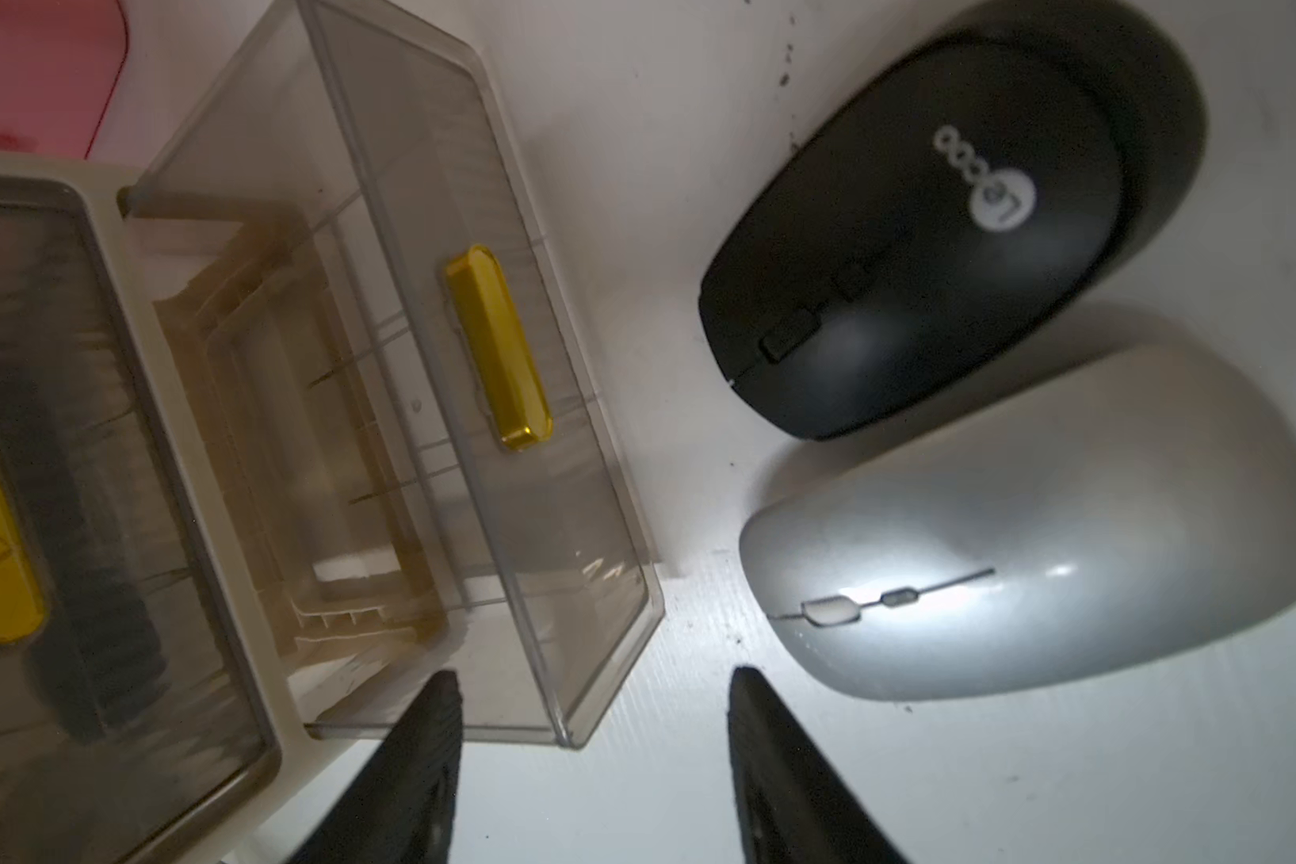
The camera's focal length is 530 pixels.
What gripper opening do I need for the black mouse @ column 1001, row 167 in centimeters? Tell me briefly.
5.3 centimeters or so.
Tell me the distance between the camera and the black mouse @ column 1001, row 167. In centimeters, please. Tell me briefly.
It's about 9.4 centimeters away.
